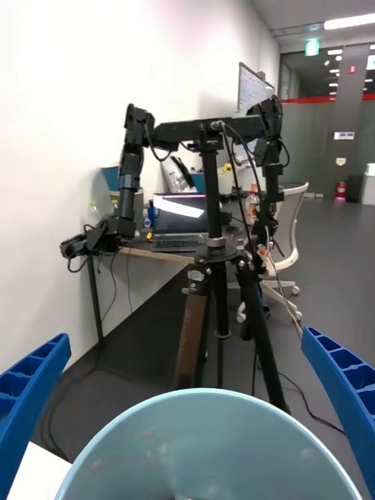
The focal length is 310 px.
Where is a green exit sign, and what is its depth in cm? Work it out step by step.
Pixel: (312, 48)
Endpoints: (305, 48), (319, 48)
Size in pixels = 319 - 305 = 14 px
True size ~ 24.5 cm
Distance from the camera = focal length * true size / size in pixels = 310 * 24.5 / 14 = 542.5 cm
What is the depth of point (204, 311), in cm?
66.9
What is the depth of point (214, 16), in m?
2.833
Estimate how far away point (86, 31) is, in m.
1.500
